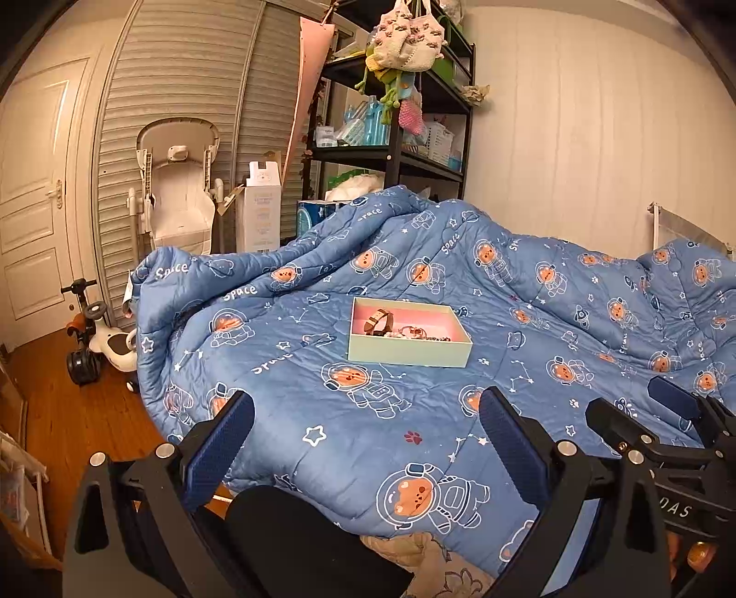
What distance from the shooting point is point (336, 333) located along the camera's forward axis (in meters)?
0.510

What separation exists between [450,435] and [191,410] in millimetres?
369

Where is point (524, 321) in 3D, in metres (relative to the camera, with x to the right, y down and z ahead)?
(0.395, 0.030, 0.633)

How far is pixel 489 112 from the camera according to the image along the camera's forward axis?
1.245 metres

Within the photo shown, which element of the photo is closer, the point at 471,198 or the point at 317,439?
the point at 317,439

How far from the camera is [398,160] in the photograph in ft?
3.013

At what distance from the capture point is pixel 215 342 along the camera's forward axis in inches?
15.96

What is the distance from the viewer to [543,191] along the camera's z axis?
1.223 meters

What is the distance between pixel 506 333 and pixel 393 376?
307 millimetres

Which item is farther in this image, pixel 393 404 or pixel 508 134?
pixel 508 134

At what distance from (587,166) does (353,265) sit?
1.404 m

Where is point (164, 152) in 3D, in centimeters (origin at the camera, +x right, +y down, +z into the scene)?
(-101.2, -78.7, 97.3)

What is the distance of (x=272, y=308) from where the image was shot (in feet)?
1.791

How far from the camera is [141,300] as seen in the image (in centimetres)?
39.3

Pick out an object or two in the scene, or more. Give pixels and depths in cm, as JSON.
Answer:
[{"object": "box", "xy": [409, 354], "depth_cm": 43.6}]

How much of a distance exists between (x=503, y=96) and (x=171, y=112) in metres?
1.859

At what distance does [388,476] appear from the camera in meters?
0.247

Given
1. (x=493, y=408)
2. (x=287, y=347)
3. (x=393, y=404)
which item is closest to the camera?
(x=493, y=408)
